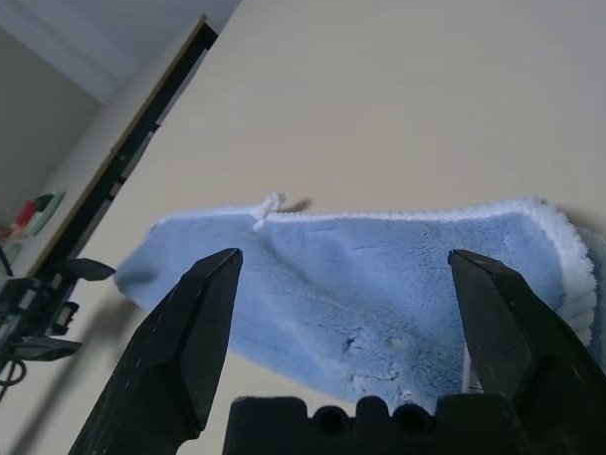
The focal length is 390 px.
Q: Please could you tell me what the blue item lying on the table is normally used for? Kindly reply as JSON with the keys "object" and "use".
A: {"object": "towel", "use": "drying or wiping things"}
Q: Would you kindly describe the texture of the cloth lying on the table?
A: The cloth looks soft and fluffy, with a short, plush pile.
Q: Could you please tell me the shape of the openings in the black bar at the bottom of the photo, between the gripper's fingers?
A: The openings look round.
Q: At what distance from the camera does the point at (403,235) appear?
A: 0.190 meters
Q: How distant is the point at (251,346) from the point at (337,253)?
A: 0.078 meters
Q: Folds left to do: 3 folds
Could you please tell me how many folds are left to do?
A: There are 3 folds left to do.
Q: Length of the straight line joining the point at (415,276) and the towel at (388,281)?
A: 0.015 meters
